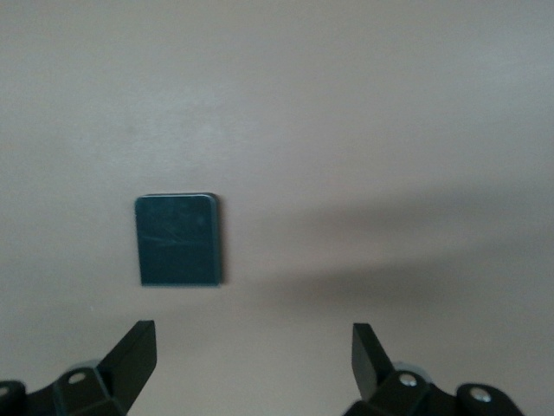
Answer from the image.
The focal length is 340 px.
[request] Distance, the spot at pixel [448, 94] to the spot at pixel [257, 204] in mm? A rough figure will do. Format: JSON
[reply] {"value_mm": 189}
[request] Can you measure the spot at pixel [178, 237] to the spot at pixel [226, 128] in mm? A rough figure will do. Format: JSON
[reply] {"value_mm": 105}
[request] distance camera the spot at pixel [178, 237]
Answer in mm. A rough figure will do. Format: JSON
[reply] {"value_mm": 295}
[request] I need to know if the spot at pixel [448, 94] is closer than 130 millimeters to the camera. Format: JSON
[reply] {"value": false}
[request] please estimate depth for the spot at pixel [391, 367]
Answer in mm. A rough figure will do. Format: JSON
[reply] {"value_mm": 116}
